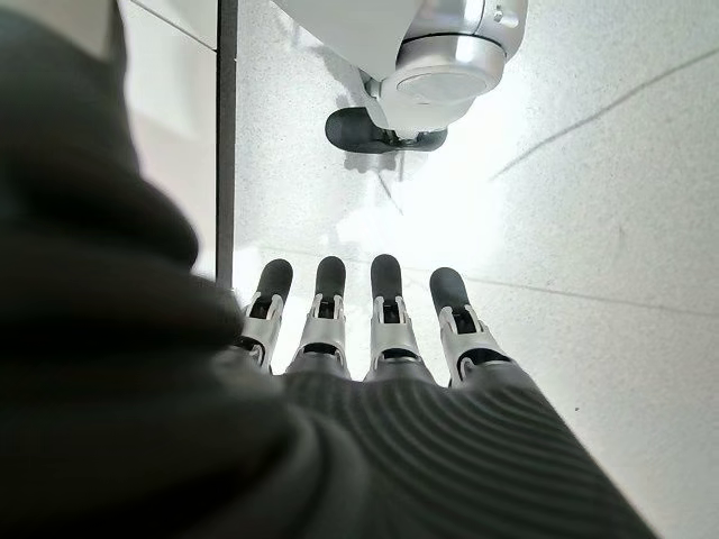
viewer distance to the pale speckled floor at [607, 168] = 44.3 cm.
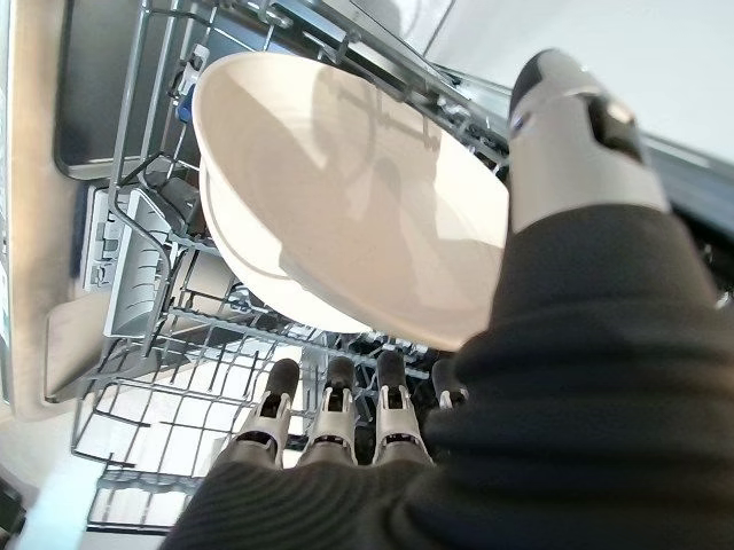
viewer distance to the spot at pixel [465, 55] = 42.5 cm.
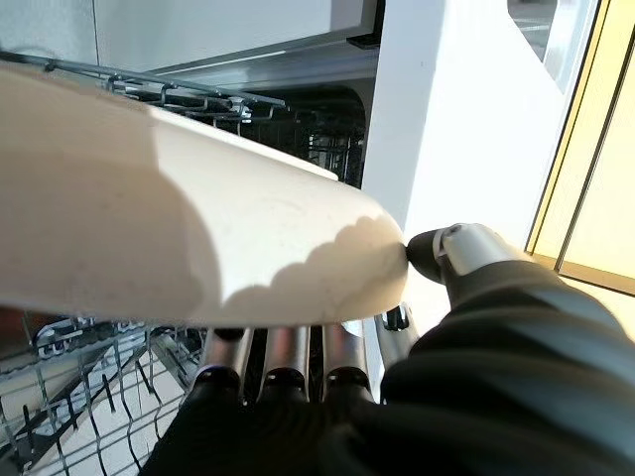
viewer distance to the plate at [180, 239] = 6.8 cm.
